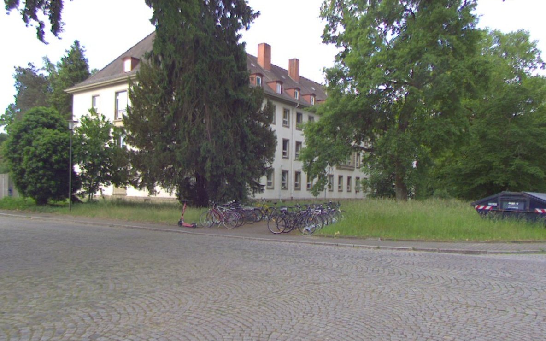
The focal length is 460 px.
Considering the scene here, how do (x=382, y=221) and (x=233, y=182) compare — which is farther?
(x=233, y=182)

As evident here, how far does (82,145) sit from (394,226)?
68.0ft

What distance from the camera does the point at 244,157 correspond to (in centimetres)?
2640

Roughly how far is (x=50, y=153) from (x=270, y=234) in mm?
18093

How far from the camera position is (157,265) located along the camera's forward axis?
898 cm

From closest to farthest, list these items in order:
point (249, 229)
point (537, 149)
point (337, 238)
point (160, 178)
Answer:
point (337, 238) < point (249, 229) < point (160, 178) < point (537, 149)

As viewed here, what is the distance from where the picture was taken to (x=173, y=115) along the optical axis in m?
25.7

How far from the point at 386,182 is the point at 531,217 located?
28.4 m

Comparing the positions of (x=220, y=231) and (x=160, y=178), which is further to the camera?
(x=160, y=178)

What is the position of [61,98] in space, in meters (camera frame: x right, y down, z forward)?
(-23.83, -7.78, 49.92)

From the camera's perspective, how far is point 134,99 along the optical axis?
1137 inches

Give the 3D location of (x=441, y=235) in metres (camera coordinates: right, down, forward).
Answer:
(5.77, 2.18, 16.28)

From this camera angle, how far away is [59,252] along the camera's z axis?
418 inches

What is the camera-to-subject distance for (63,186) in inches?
1144

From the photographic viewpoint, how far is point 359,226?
56.3 feet

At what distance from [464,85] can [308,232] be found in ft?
72.2

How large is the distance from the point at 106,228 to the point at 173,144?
8.64m

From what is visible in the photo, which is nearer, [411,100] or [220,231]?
[220,231]

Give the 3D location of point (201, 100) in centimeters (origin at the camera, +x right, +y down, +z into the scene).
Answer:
(-399, -371, 2528)

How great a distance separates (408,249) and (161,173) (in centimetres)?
1648

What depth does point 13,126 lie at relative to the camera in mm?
29413

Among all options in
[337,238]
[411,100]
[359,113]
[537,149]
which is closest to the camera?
[337,238]

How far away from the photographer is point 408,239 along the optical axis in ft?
52.3
